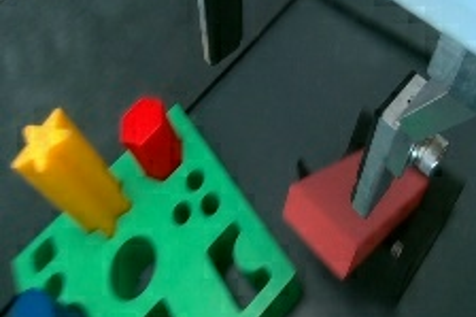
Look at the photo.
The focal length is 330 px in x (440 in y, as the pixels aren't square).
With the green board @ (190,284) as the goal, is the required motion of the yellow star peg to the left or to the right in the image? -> right
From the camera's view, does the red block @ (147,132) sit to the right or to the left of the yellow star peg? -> right
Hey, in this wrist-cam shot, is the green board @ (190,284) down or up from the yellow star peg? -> down
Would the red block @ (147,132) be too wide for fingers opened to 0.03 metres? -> yes
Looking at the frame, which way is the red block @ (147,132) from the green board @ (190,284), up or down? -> up
